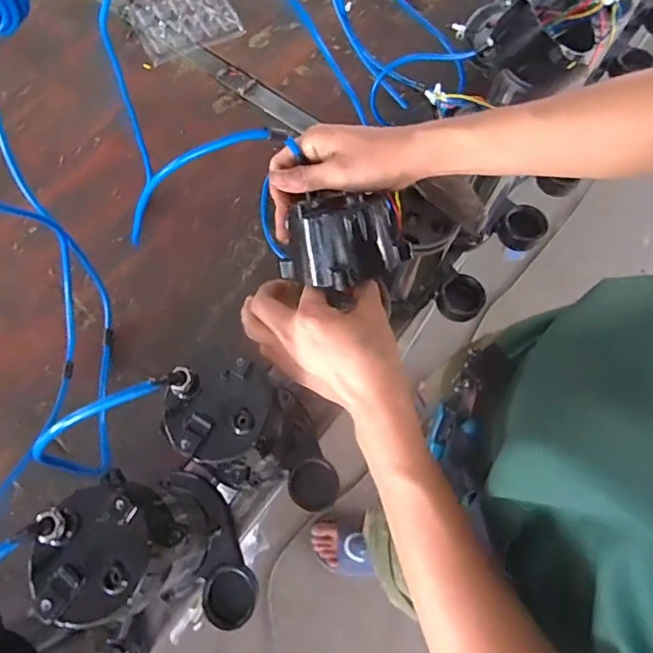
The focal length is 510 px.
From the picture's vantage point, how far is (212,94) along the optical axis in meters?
0.78

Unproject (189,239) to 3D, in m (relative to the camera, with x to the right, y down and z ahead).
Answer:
(-0.199, -0.131, 0.703)

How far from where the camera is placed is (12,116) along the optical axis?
29.62 inches

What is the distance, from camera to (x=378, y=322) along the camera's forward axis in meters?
0.41

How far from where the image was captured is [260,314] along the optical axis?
0.43 metres

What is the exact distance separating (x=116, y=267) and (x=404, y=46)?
60.5 centimetres

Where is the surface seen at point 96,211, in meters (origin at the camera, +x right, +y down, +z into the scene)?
(-0.345, -0.175, 0.711)

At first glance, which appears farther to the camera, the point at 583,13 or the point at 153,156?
the point at 153,156

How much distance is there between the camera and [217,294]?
67.8 centimetres

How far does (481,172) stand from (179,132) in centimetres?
52.1

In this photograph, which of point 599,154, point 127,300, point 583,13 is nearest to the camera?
point 599,154

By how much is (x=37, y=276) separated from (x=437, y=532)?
62.2 cm

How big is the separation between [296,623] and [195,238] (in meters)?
1.05

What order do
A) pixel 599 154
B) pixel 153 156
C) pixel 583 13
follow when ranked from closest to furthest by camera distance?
pixel 599 154
pixel 583 13
pixel 153 156

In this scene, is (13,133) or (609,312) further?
(13,133)

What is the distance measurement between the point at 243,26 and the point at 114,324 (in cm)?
57.9

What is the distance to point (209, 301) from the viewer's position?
0.68 meters

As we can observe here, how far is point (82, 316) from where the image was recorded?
26.19 inches

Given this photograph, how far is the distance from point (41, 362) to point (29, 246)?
7.22 inches

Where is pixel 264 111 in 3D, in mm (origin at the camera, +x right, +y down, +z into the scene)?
(-102, -355, 775)

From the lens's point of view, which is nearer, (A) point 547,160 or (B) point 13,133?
(A) point 547,160

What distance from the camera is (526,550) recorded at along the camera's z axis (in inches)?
16.43

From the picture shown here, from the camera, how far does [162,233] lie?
2.305 feet
